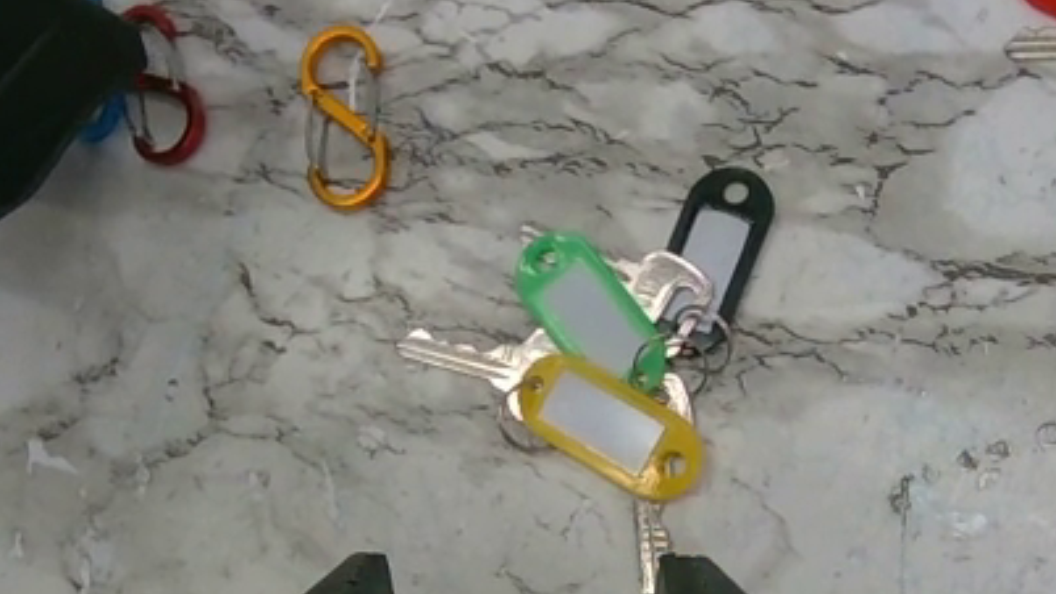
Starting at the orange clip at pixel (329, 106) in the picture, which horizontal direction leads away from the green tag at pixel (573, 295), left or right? left
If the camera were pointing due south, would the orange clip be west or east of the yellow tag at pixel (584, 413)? east
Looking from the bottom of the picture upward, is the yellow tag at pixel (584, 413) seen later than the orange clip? no
